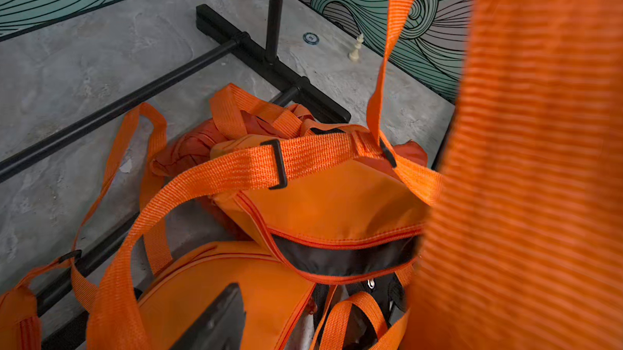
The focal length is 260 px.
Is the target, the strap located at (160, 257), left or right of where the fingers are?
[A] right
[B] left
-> B
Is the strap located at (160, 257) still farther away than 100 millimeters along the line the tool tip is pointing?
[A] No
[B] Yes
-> B
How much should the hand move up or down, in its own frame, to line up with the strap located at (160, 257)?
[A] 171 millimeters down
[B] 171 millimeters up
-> A
